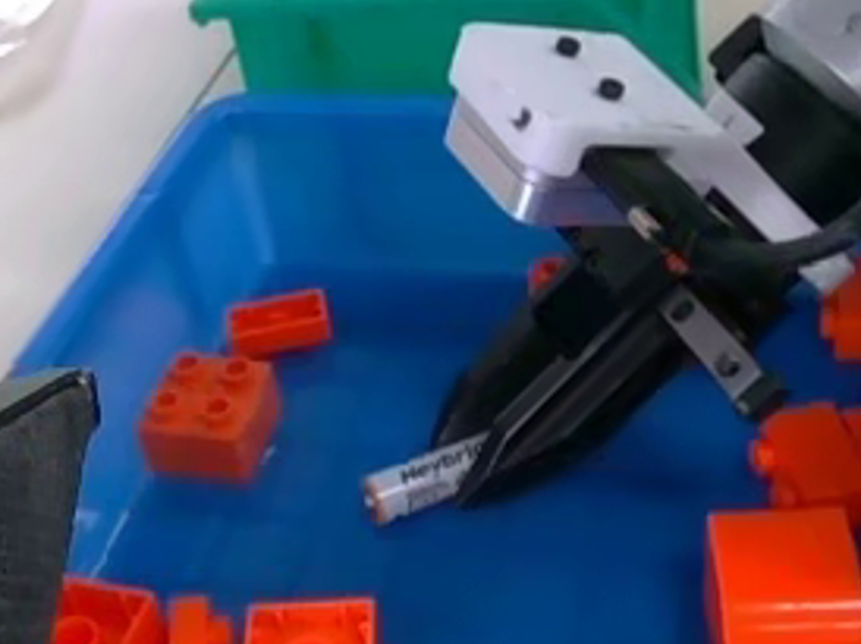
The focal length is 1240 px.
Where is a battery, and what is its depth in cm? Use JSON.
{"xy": [419, 485], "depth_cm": 31.5}
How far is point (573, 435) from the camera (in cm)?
30.6
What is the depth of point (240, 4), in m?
0.419
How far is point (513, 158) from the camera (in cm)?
25.7
